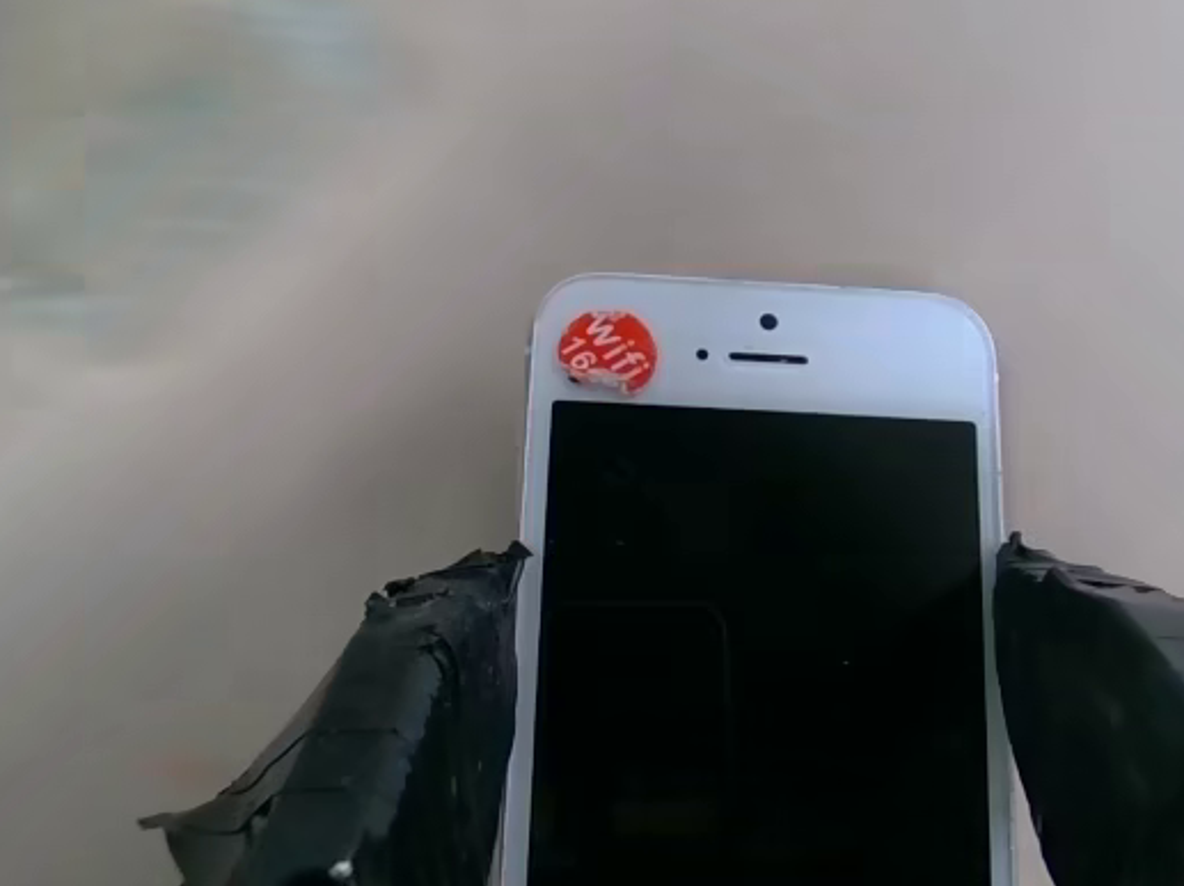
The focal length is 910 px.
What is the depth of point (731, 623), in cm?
10.0
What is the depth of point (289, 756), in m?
0.062
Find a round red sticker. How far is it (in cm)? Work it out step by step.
Position in the image: (608, 346)
Opposite edges: (564, 336), (656, 361)
Size in the image = √((656 − 564)² + (361 − 336)²) = 95 px
Actual size ≈ 1.2 cm
Distance = focal length × actual size / size in the image = 910 × 1.2 / 95 = 11.5 cm
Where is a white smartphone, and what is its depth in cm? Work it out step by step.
Position in the image: (759, 804)
Opposite edges: (521, 671), (992, 671)
Size in the image = 992 − 521 = 471 px
Actual size ≈ 5.2 cm
Distance = focal length × actual size / size in the image = 910 × 5.2 / 471 = 10.0 cm
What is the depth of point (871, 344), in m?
0.111
